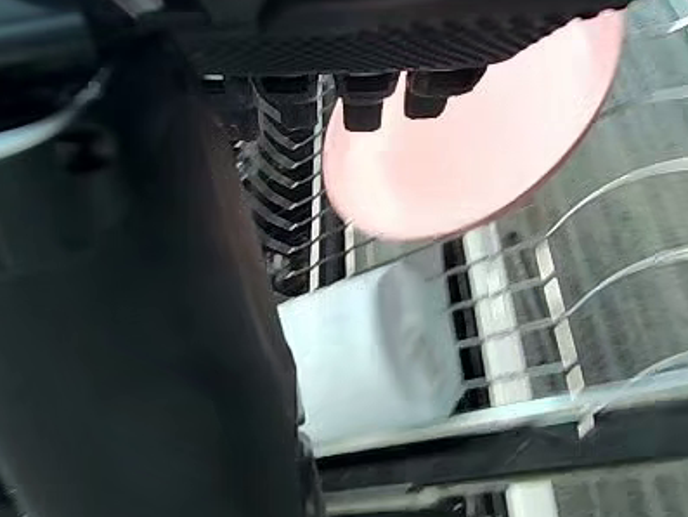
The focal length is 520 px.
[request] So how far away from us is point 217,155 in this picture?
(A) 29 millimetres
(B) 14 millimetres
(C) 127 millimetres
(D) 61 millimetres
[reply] D
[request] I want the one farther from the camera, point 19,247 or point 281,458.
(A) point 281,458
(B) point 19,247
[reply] A
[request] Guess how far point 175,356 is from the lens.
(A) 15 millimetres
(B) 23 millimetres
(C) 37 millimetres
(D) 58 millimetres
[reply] D
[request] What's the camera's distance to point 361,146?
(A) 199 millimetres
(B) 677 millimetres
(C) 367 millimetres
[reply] C
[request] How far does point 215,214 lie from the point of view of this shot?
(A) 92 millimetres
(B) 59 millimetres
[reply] B
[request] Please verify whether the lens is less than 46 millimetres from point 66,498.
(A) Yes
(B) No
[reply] B
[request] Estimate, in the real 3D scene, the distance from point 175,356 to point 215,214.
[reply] 16 millimetres
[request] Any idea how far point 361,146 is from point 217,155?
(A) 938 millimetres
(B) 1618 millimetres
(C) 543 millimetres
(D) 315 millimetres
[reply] D
